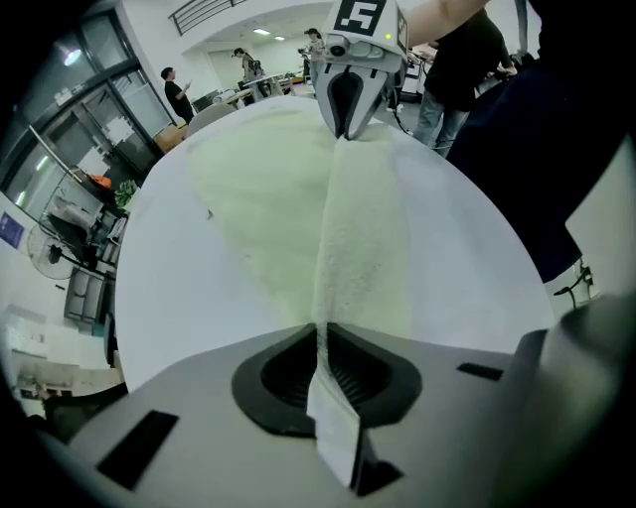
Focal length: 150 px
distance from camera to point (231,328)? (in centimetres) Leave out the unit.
12.3
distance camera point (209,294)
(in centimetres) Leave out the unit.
13.9
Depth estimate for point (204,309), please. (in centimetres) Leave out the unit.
13.3
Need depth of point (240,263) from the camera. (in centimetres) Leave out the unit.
14.9
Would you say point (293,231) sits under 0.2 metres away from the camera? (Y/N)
Y
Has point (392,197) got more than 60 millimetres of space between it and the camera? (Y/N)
Y
